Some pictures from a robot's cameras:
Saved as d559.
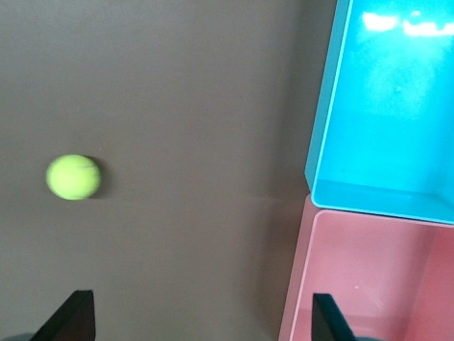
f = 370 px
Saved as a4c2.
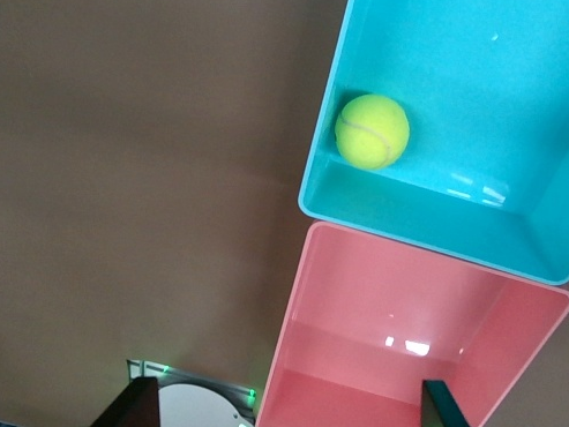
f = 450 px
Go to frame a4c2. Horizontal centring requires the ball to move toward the left.
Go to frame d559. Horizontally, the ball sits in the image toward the left.
